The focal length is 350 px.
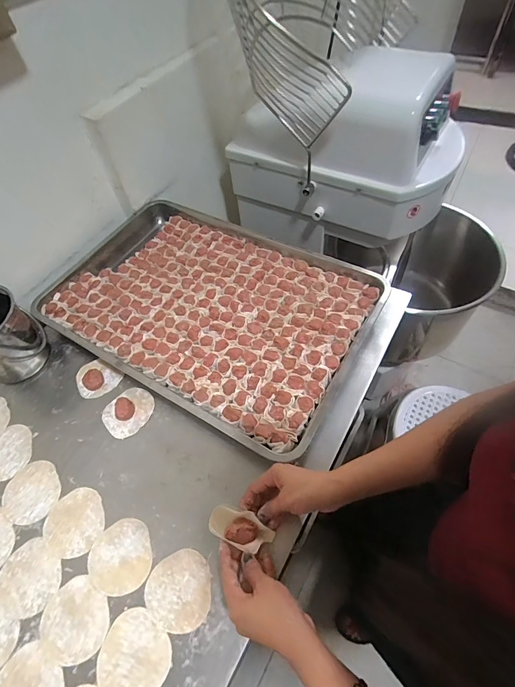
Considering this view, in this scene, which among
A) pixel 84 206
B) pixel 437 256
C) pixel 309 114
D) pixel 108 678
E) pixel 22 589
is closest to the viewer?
pixel 108 678

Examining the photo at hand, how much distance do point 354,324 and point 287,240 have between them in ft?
1.659

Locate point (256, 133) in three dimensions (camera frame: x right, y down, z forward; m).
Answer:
(-0.003, -0.474, 0.785)

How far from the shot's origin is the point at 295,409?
52.7 centimetres

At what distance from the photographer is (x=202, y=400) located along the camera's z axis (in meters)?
0.550

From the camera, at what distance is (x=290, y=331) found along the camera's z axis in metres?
0.612

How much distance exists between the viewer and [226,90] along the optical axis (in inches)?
36.76

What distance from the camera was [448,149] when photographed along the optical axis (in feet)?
2.629

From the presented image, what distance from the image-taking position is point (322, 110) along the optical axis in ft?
2.175

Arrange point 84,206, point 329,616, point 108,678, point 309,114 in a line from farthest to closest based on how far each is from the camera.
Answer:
1. point 329,616
2. point 84,206
3. point 309,114
4. point 108,678

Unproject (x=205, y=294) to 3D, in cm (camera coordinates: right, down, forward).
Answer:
(-10.0, -9.4, 67.2)

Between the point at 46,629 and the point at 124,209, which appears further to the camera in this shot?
the point at 124,209

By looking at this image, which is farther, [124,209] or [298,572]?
[298,572]

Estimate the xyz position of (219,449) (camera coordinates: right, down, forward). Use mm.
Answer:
(-59, 163, 536)

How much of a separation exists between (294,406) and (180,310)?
28.5 centimetres

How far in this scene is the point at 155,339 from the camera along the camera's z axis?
2.035ft

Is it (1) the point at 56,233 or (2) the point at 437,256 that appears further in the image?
(2) the point at 437,256

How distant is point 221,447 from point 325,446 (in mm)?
158

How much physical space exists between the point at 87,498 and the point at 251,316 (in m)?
0.385

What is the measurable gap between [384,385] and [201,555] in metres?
1.144

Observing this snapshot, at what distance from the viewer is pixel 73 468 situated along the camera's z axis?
0.532 meters

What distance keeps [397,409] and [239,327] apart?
0.529 m

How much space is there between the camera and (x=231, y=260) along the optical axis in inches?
28.22
